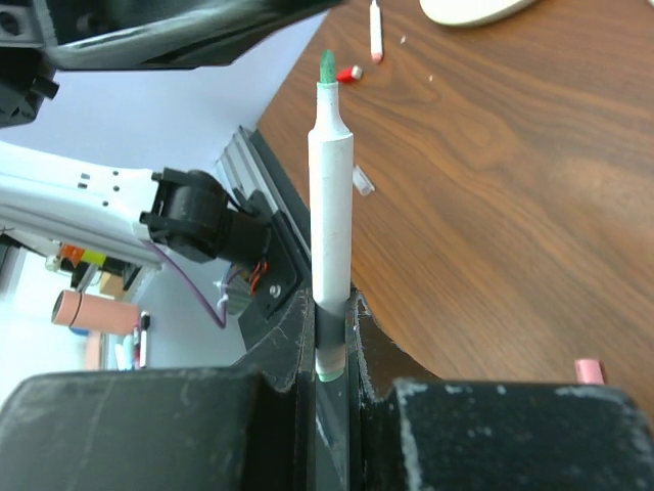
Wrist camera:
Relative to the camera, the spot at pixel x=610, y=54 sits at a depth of 27.4 centimeters.
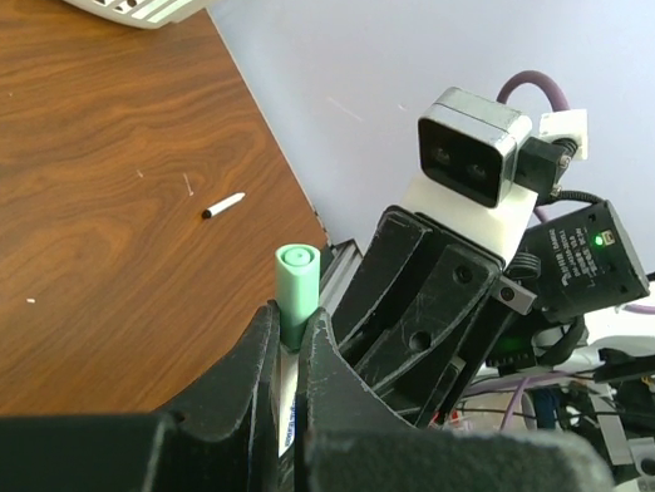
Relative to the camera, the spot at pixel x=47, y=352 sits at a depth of 32.6 centimeters.
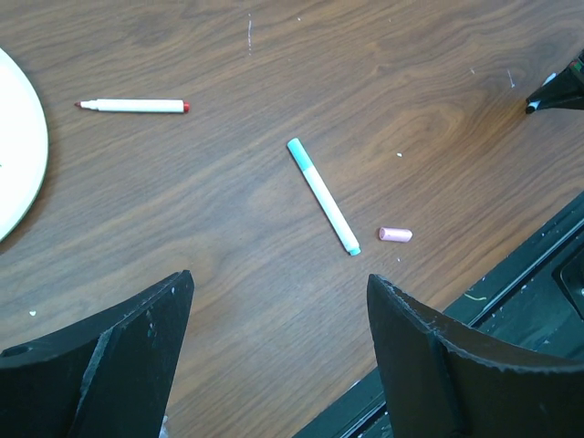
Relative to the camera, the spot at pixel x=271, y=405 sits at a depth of 29.6 centimeters.
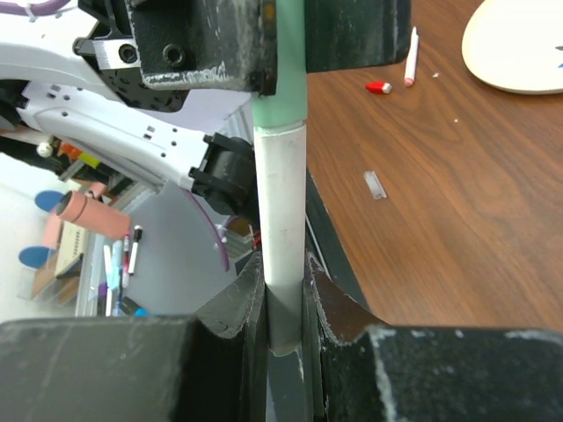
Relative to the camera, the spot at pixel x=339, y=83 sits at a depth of 56.9 centimeters.
